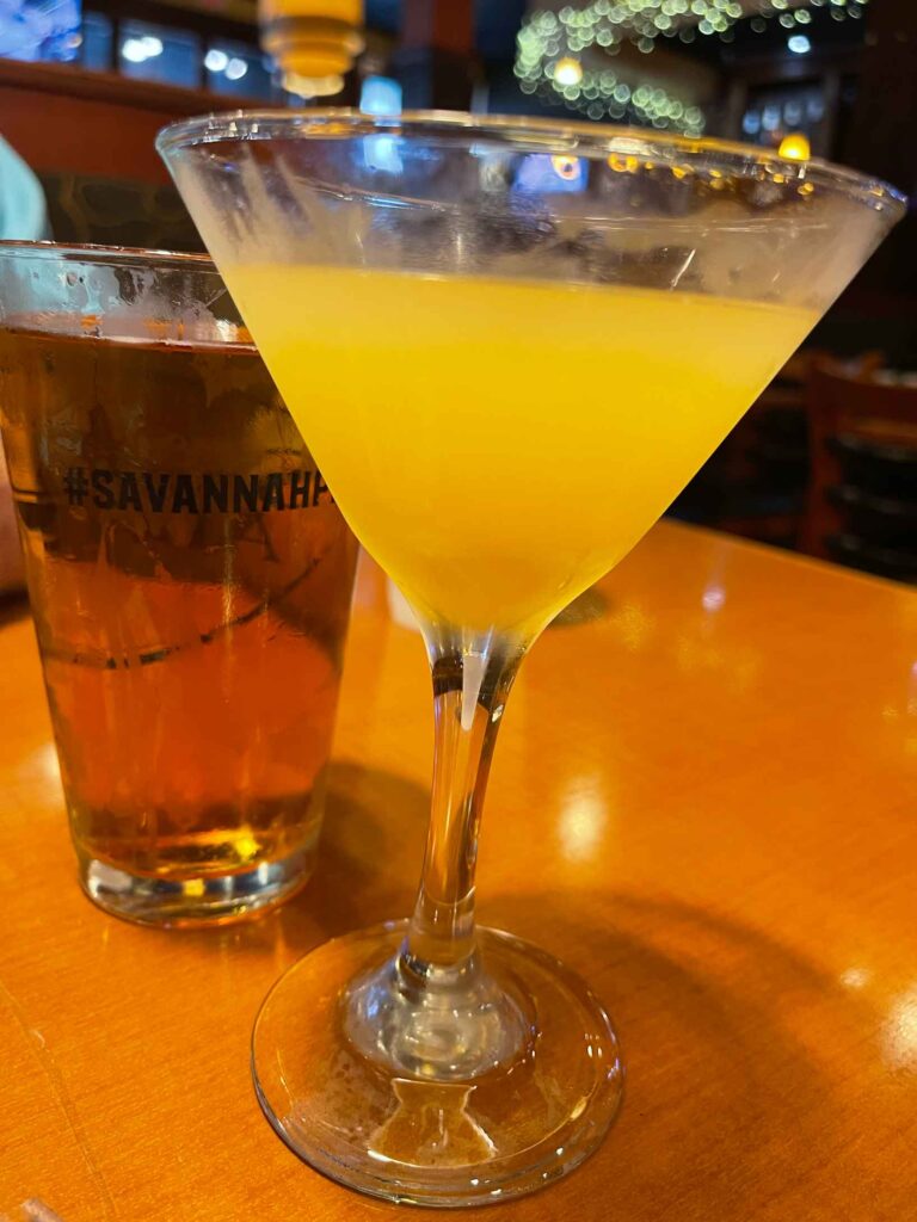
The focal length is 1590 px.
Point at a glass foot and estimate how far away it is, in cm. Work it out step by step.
Position in the image: (420, 1109)
Edge pixels: (252, 1065), (619, 1098)
Span in the image = sqrt((619 - 252)^2 + (1098 - 1065)^2) = 368 px
True span ≈ 6.9 cm
Depth = focal length * true span / span in the image = 1590 * 6.9 / 368 = 29.8 cm
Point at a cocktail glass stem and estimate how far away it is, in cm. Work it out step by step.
Position in the image: (441, 932)
Edge pixels: (429, 1075), (473, 635)
Span in the image = sqrt((473 - 429)^2 + (1075 - 635)^2) = 442 px
True span ≈ 8.8 cm
Depth = focal length * true span / span in the image = 1590 * 8.8 / 442 = 31.7 cm
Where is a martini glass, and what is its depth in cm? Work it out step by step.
Position in the image: (490, 522)
Edge pixels: (416, 1197), (541, 125)
Span in the image = sqrt((541 - 416)^2 + (1197 - 125)^2) = 1079 px
True span ≈ 18.0 cm
Depth = focal length * true span / span in the image = 1590 * 18.0 / 1079 = 26.5 cm
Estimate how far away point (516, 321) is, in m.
0.25
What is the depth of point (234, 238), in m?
0.27
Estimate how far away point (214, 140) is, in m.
0.26
